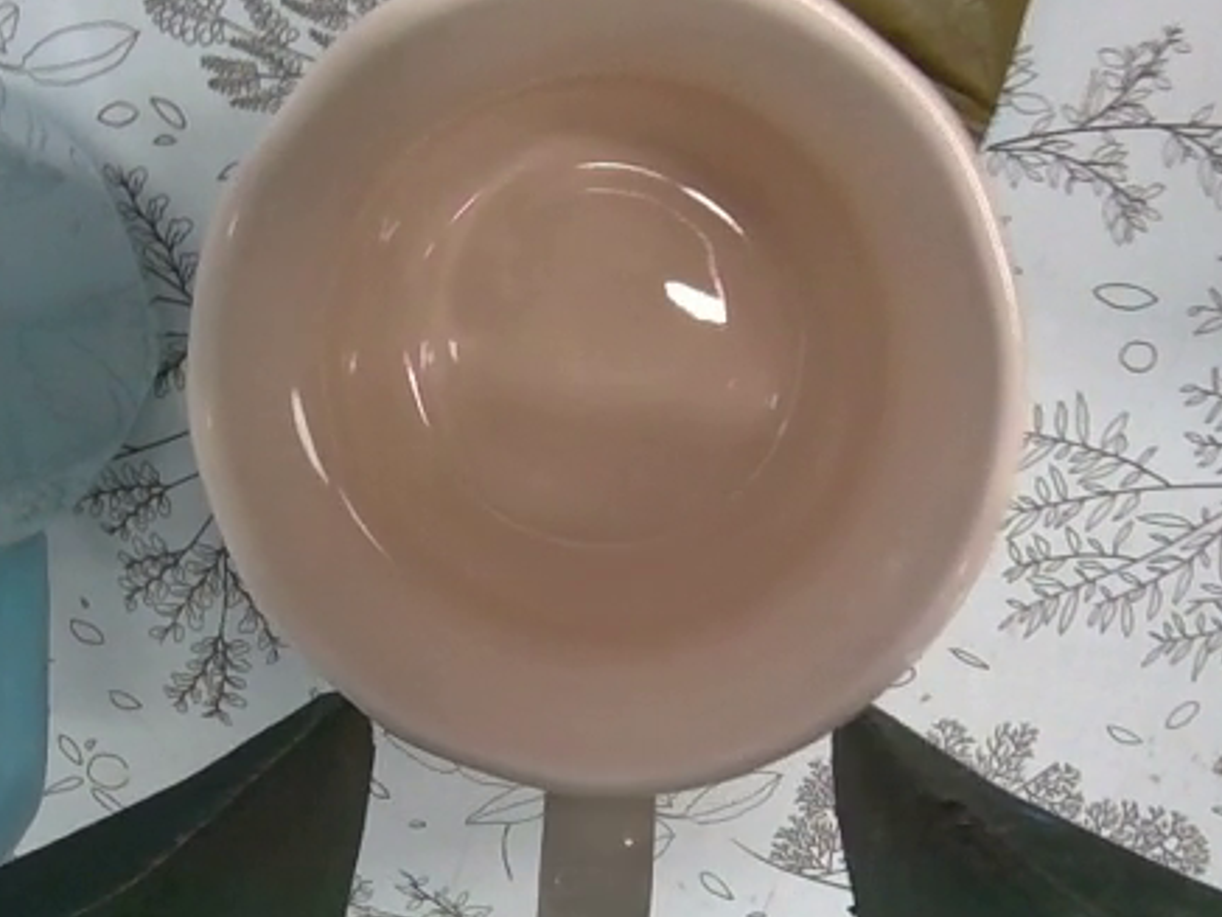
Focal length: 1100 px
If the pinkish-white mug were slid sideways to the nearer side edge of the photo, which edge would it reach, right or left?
right
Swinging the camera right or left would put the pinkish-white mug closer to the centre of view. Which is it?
right
